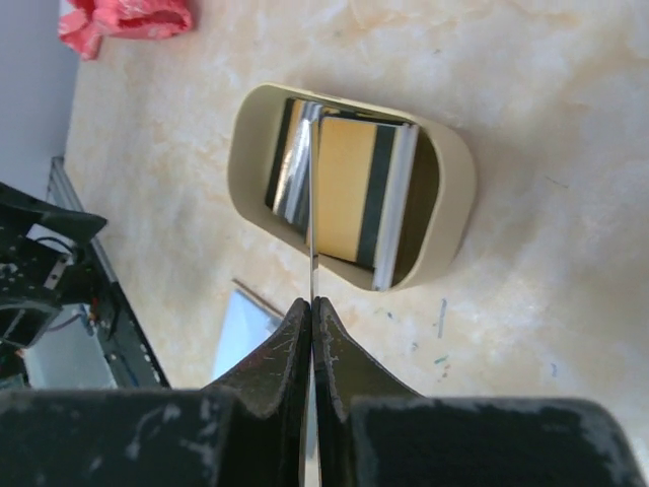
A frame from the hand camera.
the depth at pixel column 629, row 336? Roughly is fine. Answer in a sentence.
From the viewpoint of this photo, pixel column 629, row 336 is 20 centimetres away.
What distance is pixel column 21, row 285 from the camera at? Roughly is fine. Answer in a sentence.
Relative to the camera, pixel column 21, row 285 sits at a depth of 42 centimetres.
camera to pixel column 470, row 221 distance pls
Roughly is fine. Answer in a sentence.
Pixel column 470, row 221 lies at roughly 25 centimetres from the camera.
Find which of pixel column 405, row 226 and pixel column 168, row 308 lies farther from the camera. Answer in a sentence.
Depth comparison of pixel column 405, row 226 and pixel column 168, row 308: the farther is pixel column 168, row 308.
